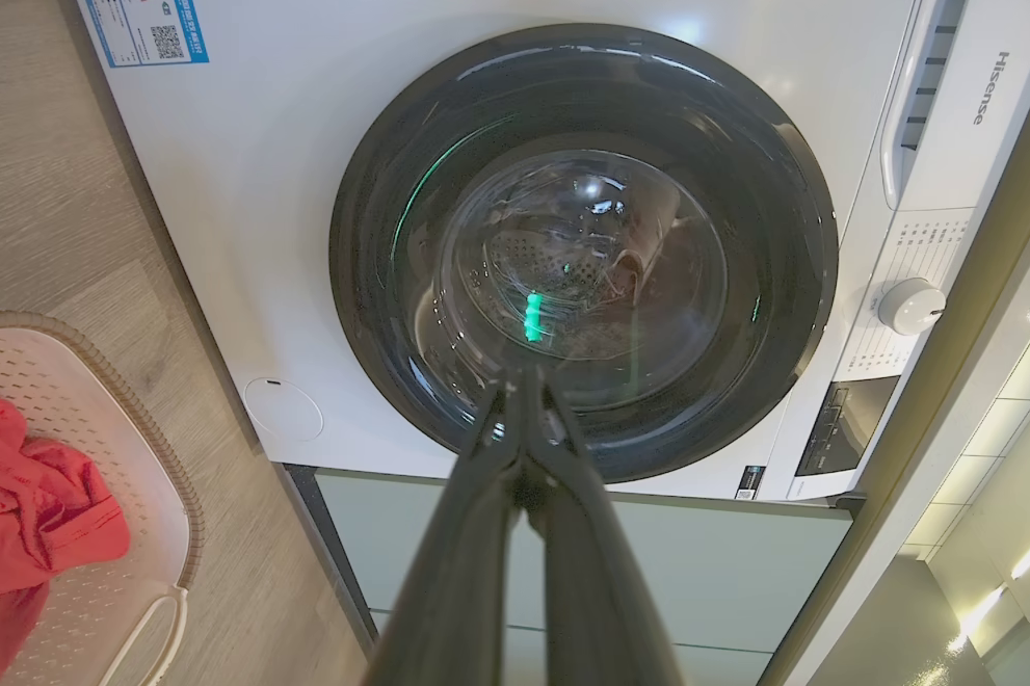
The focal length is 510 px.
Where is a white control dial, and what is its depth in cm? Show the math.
Position in the image: (909, 311)
Edges: (894, 329), (929, 283)
Size in pixels = √((929 − 894)² + (329 − 283)²) = 58 px
Actual size ≈ 5.2 cm
Distance from the camera = focal length × actual size ÷ size in pixels = 510 × 5.2 ÷ 58 = 45.7 cm
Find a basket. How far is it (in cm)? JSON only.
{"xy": [14, 352], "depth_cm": 32.8}
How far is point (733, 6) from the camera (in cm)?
37.1
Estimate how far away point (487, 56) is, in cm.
38.8
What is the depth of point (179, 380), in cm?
60.8
